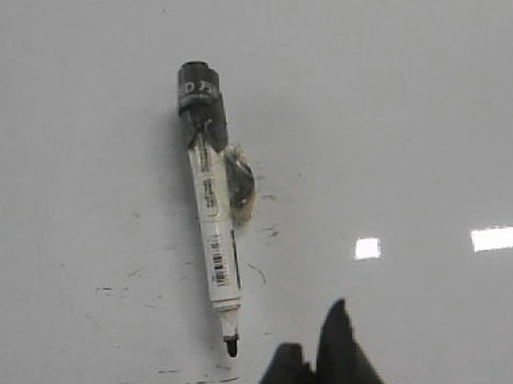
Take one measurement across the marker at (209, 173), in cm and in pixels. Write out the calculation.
Actual span ≈ 13.6 cm
Edges: (193, 61), (236, 349)
Span in pixels = √((236 - 193)² + (349 - 61)²) = 291 px
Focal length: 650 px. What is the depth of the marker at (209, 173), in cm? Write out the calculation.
Distance from the camera = focal length · actual span / span in pixels = 650 · 13.6 / 291 = 30.4 cm
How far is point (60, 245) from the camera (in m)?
0.325
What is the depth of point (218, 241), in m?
0.301
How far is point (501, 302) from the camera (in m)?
0.325
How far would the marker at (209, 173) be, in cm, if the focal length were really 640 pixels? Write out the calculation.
Distance from the camera = focal length · actual span / span in pixels = 640 · 13.6 / 291 = 29.9 cm
